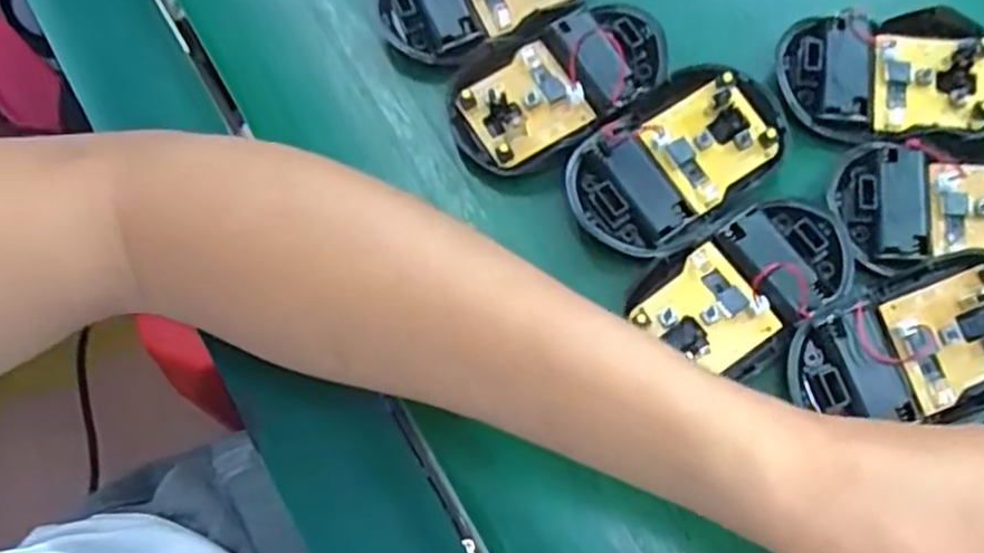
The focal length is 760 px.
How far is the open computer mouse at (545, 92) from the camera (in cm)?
32.0
